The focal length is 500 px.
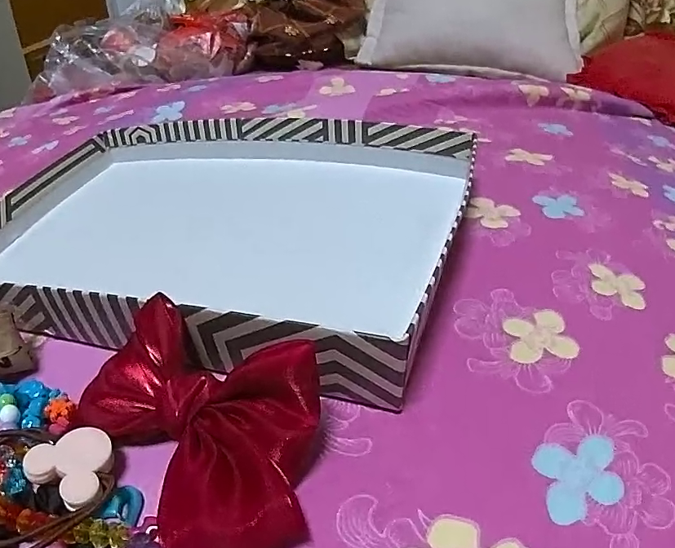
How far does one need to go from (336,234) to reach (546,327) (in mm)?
128

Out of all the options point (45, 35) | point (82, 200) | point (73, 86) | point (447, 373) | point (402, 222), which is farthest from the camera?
point (45, 35)

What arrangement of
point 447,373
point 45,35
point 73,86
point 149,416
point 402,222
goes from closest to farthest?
point 149,416 < point 447,373 < point 402,222 < point 73,86 < point 45,35

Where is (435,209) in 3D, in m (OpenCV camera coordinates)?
(0.061, -0.043, 0.316)

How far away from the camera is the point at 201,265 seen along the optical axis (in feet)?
0.906

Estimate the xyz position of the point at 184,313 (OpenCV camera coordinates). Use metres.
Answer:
(-0.059, 0.014, 0.190)

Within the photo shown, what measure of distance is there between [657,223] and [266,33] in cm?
78.2

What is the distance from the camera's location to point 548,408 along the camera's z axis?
0.183 meters

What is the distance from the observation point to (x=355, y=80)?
605 millimetres

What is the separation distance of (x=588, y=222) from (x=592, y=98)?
330mm

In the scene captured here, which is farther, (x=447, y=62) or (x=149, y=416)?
(x=447, y=62)

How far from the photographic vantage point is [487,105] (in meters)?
0.511

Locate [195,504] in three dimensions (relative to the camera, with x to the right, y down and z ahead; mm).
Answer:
(-44, 69, 137)

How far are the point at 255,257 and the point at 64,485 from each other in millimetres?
163

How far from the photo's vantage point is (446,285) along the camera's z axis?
251 millimetres

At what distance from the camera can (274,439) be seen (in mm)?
153

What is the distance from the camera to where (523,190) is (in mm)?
347

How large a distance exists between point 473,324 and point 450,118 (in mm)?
325

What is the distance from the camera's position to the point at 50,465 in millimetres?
149

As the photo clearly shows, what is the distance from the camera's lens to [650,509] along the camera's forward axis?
0.464 feet

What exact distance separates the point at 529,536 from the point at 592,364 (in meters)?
0.094

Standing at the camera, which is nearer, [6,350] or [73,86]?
[6,350]

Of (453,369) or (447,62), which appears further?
(447,62)
